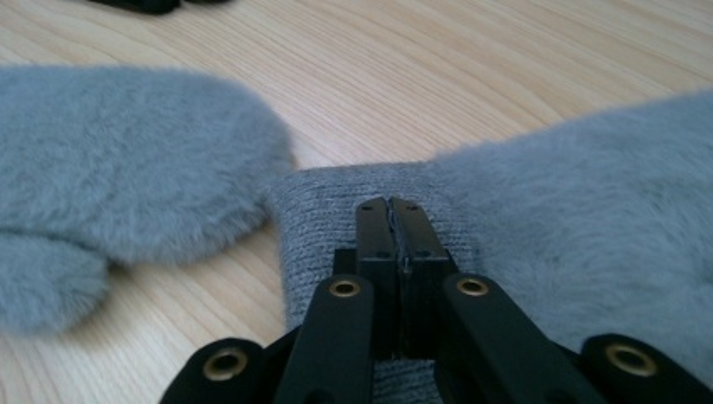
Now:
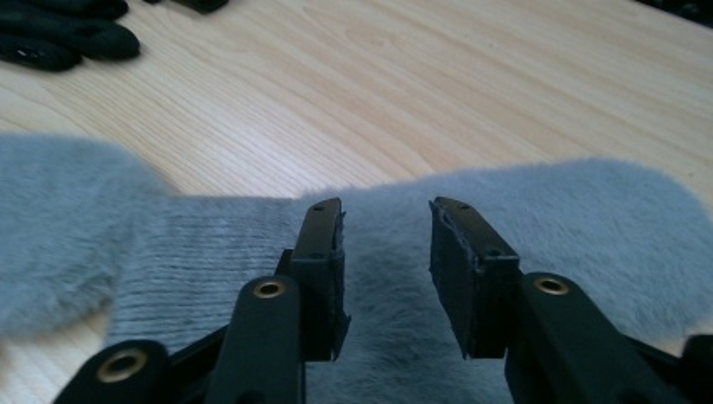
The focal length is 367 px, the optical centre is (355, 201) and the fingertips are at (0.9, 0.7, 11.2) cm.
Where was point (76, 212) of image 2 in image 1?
[215, 145]
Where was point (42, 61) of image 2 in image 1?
[147, 4]
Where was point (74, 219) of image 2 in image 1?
[214, 152]
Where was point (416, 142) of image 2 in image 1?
[529, 81]
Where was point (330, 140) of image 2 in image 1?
[439, 79]
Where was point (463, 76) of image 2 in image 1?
[572, 14]
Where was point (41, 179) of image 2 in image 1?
[180, 110]
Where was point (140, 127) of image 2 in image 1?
[244, 65]
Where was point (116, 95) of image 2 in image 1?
[217, 35]
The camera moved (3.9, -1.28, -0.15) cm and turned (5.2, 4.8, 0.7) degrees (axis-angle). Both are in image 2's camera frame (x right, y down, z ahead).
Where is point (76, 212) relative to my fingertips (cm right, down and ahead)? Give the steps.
Same point in image 1: (215, 145)
Lens distortion: small
With the camera's turn undone = (215, 145) rotated by (-5.2, -4.8, -0.7) degrees = (180, 179)
Disparity in x = 180 - 76 = 104 px
Pixels from centre = 180 - 355 = -175 px
Depth = (focal length · move right - pixels from centre · move ahead) / disparity = (367 · 3.9 - (-175) · (-0.15)) / 104 = (1431.3 - 26.25) / 104 = 1405.05 / 104 = 13.5 cm
Right of the camera = (x - centre x) · depth / focal length = (76 - 355) · 13.5 / 367 = -10.3 cm
Down from the camera = (y - centre y) · depth / focal length = (212 - 201) · 13.5 / 367 = 0.4 cm
From the fingertips = (right, down, depth) - fingertips = (-10.3, 0.4, 13.5) - (0.9, 0.7, 11.2) = (-11.2, -0.3, 2.3) cm
Between the fingers? no
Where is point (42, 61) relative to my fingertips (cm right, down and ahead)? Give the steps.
Same point in image 1: (147, 4)
Lens distortion: small
With the camera's turn undone = (147, 4) rotated by (-5.2, -4.8, -0.7) degrees = (112, 39)
Disparity in x = 112 - 42 = 70 px
Pixels from centre = 112 - 355 = -243 px
Depth = (focal length · move right - pixels from centre · move ahead) / disparity = (367 · 3.9 - (-243) · (-0.15)) / 70 = (1431.3 - 36.45) / 70 = 1394.85 / 70 = 19.9 cm
Right of the camera ≈ -17.1 cm
Down from the camera ≈ -7.7 cm
From the fingertips = (right, down, depth) - fingertips = (-17.1, -7.7, 19.9) - (0.9, 0.7, 11.2) = (-18.0, -8.4, 8.7) cm
Between the fingers? no
